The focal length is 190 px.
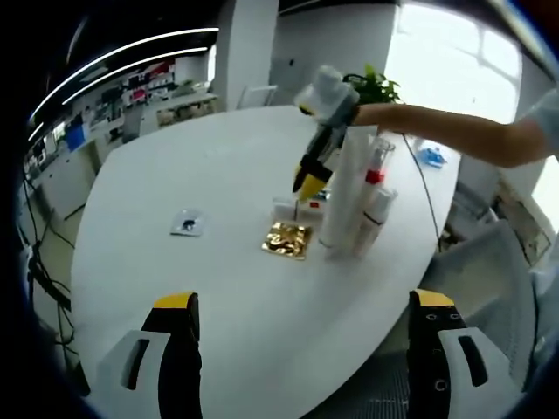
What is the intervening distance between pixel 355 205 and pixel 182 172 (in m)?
0.417

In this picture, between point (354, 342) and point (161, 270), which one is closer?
point (354, 342)

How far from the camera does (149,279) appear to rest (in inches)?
7.52

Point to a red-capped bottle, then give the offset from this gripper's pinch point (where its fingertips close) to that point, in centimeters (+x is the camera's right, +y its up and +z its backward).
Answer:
(372, 175), offset (9.1, 9.7, -7.9)

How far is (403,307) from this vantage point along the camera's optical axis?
20.6 cm

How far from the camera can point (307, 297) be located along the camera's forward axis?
21.6 cm

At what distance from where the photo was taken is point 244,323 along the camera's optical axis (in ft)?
0.593

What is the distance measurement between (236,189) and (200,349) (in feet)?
0.968

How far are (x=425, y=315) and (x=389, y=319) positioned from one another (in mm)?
164

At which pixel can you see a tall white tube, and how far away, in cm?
[346, 188], 17.5 cm

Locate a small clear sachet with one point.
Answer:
(186, 226)

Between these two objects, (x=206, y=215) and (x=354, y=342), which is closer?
(x=354, y=342)

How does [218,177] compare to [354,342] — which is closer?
[354,342]

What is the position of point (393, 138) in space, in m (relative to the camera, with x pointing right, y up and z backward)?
(0.533, 0.427, -0.869)

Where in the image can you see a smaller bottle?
[376, 218]

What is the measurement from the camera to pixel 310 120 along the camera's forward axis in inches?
33.97

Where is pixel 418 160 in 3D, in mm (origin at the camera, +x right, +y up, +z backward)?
(536, 243, -667)

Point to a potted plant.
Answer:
(371, 85)

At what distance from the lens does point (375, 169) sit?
203mm

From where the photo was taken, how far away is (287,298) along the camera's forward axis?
213 millimetres

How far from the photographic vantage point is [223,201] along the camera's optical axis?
0.330 meters

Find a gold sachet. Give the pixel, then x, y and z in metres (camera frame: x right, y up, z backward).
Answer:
(286,240), at (-0.016, -0.038, -0.279)

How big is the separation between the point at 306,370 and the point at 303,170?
0.919 feet
